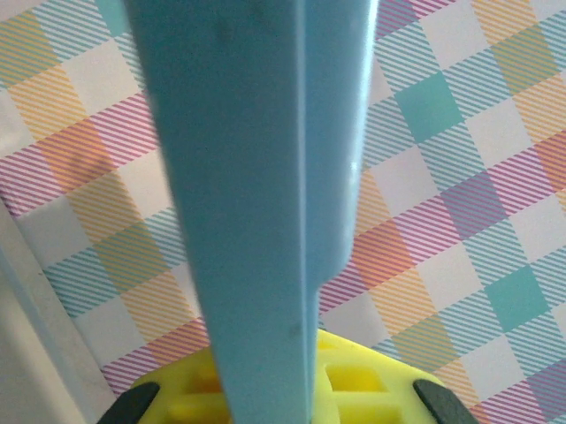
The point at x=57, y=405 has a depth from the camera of 0.219 meters.
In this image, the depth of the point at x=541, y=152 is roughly 0.565 meters.
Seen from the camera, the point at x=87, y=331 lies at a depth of 0.532 meters.
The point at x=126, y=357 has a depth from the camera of 0.538 meters.
